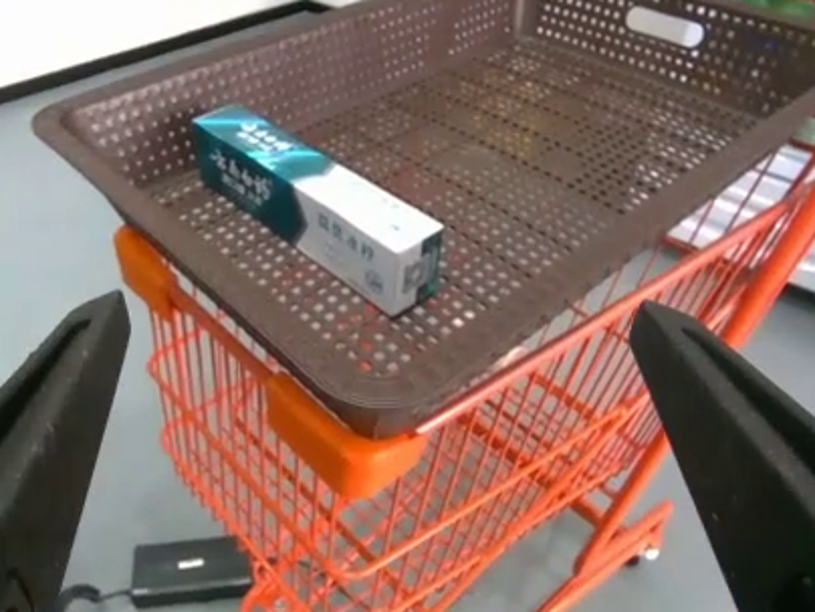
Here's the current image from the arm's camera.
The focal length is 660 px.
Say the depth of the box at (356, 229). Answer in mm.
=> Looks like 404 millimeters.
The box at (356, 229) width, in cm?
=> I'd say 6.3 centimeters.
